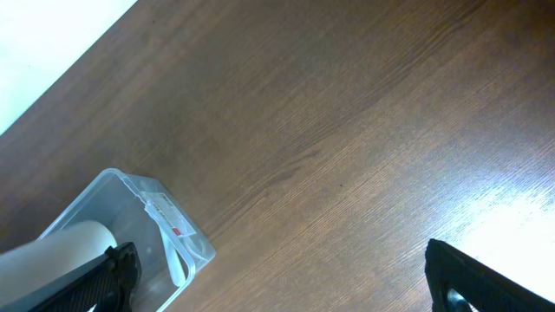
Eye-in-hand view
left or right for the white label
Left.

Tell me the gap between the fingertips and the container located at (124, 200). Round it.
44 cm.

How far in the gripper's pointing direction does the white label lie beyond the fingertips? Round it.
24 cm.

